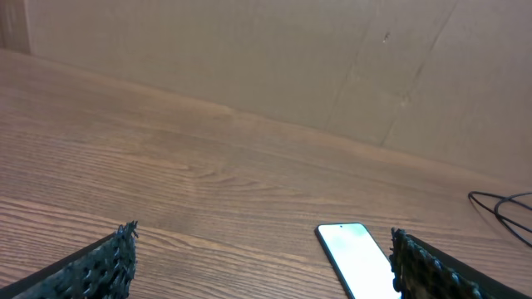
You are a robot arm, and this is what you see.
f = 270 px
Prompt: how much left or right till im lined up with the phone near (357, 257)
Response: Just about 4.3 in to the right.

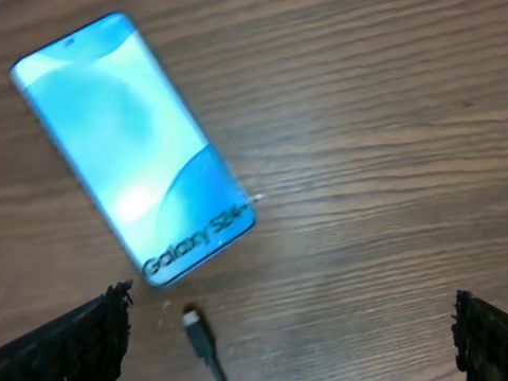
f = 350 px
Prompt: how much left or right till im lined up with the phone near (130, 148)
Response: Just about 3.8 in to the left.

